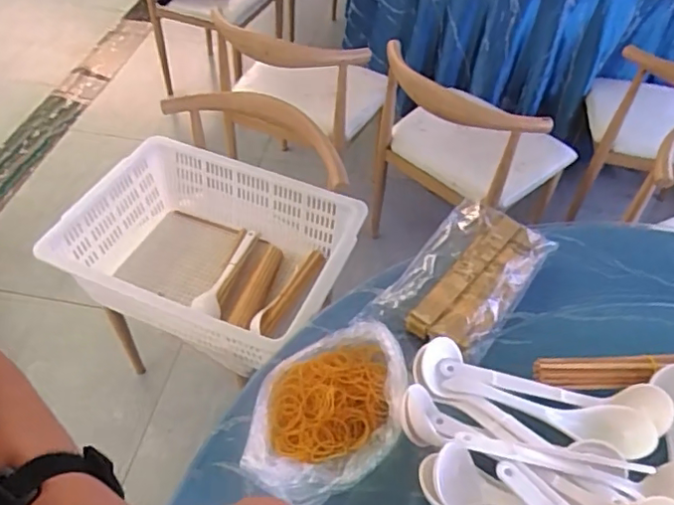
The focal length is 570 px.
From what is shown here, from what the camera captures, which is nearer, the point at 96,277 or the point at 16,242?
the point at 96,277

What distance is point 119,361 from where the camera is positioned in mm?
1616

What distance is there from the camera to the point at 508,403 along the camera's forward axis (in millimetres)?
732

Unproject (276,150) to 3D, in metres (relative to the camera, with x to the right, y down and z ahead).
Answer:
(-0.210, -0.356, 2.007)

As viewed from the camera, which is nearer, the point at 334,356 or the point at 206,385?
the point at 334,356

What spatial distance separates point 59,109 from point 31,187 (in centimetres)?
42.5

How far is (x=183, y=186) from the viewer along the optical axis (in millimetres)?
1378

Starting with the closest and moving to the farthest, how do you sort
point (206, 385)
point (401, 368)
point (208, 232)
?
point (401, 368), point (208, 232), point (206, 385)

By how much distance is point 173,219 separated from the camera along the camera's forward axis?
1394 millimetres

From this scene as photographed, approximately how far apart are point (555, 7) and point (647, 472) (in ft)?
4.697

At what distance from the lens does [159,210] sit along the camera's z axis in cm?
138.5

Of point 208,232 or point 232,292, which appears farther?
point 208,232

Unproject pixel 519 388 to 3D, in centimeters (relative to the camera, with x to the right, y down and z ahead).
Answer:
(23.7, 17.6, 74.5)

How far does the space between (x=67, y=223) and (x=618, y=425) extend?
3.413 ft

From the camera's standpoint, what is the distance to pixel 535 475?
640 millimetres

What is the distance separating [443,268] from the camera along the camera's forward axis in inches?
36.48

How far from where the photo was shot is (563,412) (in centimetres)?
72.5

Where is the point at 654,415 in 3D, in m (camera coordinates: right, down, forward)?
(0.390, 0.200, 0.705)

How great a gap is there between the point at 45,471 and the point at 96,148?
2.028 metres

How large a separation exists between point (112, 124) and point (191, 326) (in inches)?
53.66

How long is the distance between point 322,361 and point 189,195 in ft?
2.412

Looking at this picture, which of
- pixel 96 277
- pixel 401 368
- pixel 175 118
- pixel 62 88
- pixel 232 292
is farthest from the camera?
pixel 62 88

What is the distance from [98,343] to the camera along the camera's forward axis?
163.4 cm
